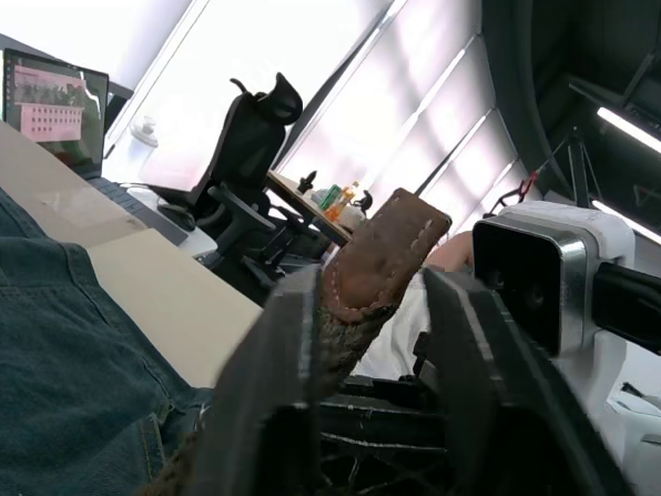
- which is nearer, the spot at x=37, y=445 or the spot at x=144, y=139
Answer in JSON.
- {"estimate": "spot at x=37, y=445"}
- Distance of the spot at x=99, y=433 from the lens, in cm? Answer in JSON.
- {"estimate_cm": 25.4}
- Depth to the spot at x=610, y=330, please. Give it in cm. Answer in JSON.
- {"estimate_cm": 13.0}
- distance from camera to the spot at x=74, y=263, in cm? Answer in JSON.
- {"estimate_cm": 37.4}
- Is the gap between the camera and the spot at x=114, y=226 smaller than 100 centimetres? Answer in JSON.
- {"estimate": true}
- How far does the camera sit from the spot at x=98, y=426, in cm? Answer in JSON.
- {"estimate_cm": 25.7}
